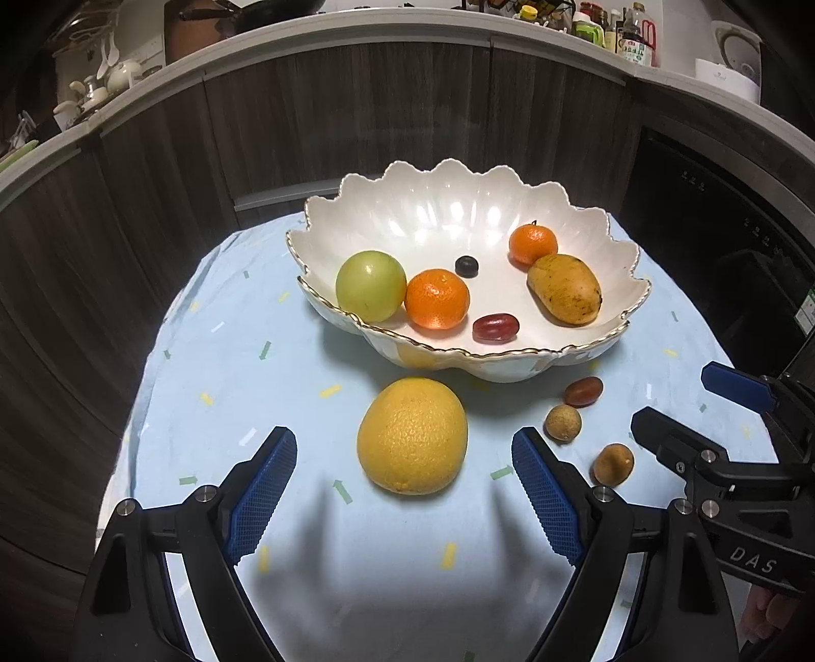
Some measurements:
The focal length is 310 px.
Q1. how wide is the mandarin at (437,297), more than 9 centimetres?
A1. no

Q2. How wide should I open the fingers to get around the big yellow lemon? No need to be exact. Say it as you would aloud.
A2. five centimetres

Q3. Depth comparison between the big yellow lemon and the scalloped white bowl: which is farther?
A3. the scalloped white bowl

